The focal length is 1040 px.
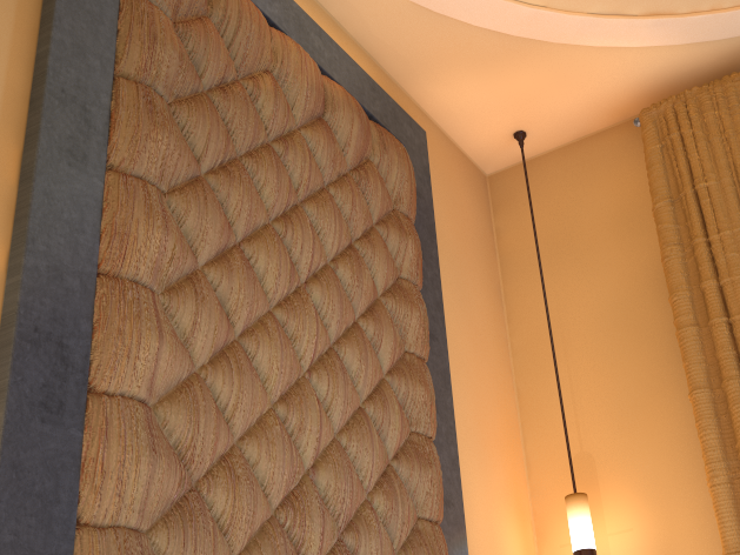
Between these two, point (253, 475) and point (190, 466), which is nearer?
point (190, 466)

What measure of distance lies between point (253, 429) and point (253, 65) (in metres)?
1.20

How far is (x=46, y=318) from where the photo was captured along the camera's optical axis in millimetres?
2252

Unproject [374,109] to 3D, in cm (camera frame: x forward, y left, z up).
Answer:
(404, -2, 64)

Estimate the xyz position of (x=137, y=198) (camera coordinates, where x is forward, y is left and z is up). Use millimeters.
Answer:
(2571, 557, 190)

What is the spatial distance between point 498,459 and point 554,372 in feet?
1.72

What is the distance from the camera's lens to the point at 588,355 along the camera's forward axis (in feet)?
14.3

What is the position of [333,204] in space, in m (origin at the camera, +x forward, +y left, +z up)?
(3.41, 0.12, 0.24)

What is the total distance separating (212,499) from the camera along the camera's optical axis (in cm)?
247

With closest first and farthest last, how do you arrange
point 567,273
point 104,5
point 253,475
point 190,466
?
point 190,466 < point 253,475 < point 104,5 < point 567,273

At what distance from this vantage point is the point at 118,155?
261 centimetres

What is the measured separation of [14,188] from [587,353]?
2.67m

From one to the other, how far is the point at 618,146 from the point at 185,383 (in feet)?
9.22

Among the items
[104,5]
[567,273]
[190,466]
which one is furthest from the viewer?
[567,273]

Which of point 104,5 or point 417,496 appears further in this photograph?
point 417,496

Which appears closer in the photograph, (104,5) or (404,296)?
(104,5)

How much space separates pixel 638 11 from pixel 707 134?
0.59 m

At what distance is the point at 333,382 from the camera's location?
10.0 ft

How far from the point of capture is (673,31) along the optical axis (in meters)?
4.20

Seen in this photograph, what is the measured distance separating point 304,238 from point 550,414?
167 cm

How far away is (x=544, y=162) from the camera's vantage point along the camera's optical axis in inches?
193

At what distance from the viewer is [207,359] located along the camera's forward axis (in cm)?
263

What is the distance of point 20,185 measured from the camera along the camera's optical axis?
2.37 m
